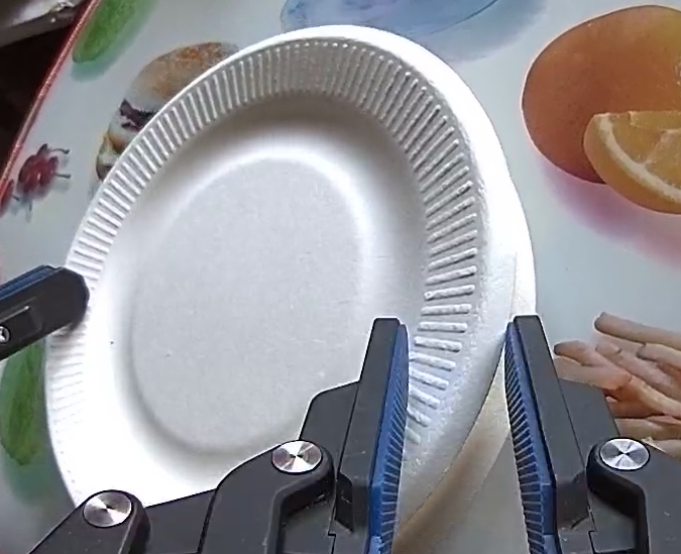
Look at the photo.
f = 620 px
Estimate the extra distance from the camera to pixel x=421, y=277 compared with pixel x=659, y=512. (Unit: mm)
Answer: 80
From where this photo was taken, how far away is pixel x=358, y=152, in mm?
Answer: 177
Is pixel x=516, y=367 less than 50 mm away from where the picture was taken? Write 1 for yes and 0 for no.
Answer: 0
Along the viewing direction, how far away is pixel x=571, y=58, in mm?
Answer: 176
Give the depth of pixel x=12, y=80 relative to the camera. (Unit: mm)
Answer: 944
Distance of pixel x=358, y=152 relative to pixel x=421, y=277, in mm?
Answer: 49
